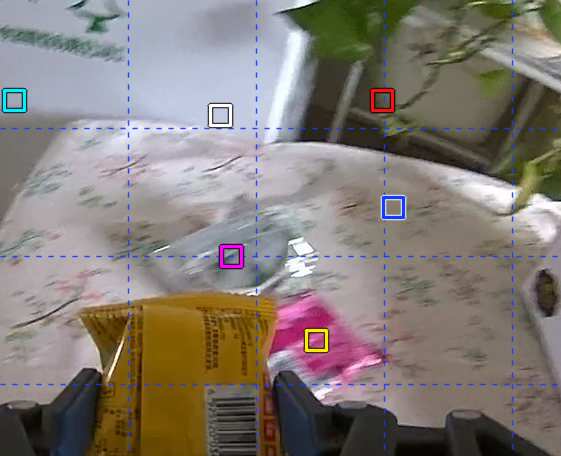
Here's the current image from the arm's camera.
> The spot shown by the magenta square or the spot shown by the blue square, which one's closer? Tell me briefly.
The spot shown by the magenta square is nearer.
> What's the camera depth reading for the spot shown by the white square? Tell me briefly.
485 mm or so.
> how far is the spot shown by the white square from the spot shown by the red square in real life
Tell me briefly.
Straight line: 356 mm.
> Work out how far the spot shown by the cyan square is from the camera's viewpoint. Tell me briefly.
522 mm or so.
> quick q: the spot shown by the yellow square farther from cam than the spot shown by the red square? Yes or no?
no
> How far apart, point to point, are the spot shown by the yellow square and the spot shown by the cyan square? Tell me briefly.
That's roughly 440 mm.
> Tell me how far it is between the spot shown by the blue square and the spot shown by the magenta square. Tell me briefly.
Around 206 mm, point to point.
